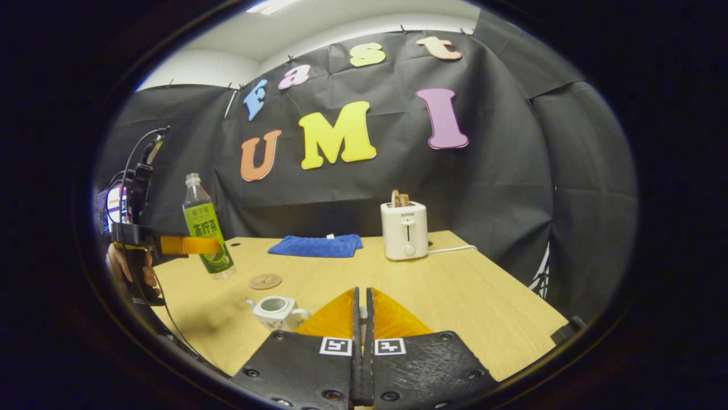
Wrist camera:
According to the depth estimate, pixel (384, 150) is 28 inches from the camera.
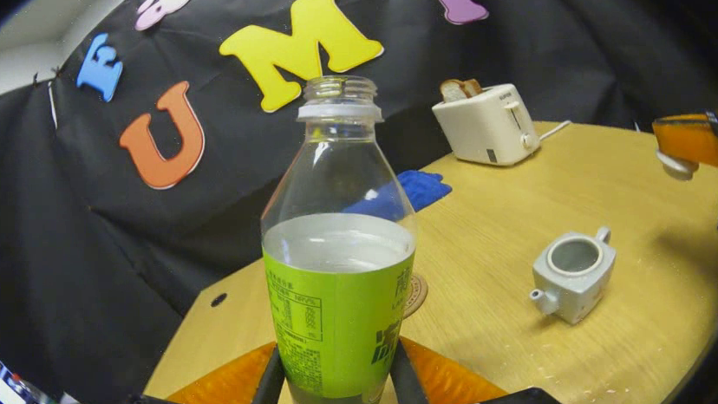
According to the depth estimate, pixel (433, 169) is 26 inches from the camera.
